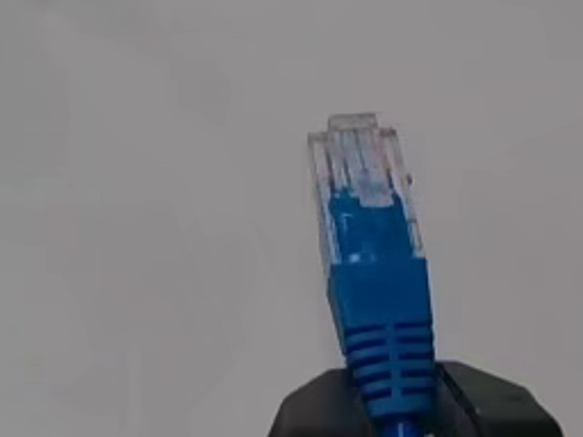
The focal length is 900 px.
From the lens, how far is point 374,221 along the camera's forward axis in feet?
0.365

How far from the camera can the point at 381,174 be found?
0.144m

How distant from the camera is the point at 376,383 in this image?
0.096m

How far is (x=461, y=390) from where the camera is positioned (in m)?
0.085

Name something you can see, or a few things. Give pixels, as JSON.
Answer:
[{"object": "blue ethernet cable", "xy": [376, 303]}]

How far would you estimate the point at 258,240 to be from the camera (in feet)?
0.459

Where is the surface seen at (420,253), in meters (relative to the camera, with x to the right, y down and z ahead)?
(0.015, 0.004, 0.108)

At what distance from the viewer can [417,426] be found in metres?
0.093

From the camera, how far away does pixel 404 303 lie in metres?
0.103

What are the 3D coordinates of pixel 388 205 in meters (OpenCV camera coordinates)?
(0.012, -0.001, 0.113)

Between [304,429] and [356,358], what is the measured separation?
22 millimetres

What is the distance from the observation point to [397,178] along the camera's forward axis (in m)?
0.148
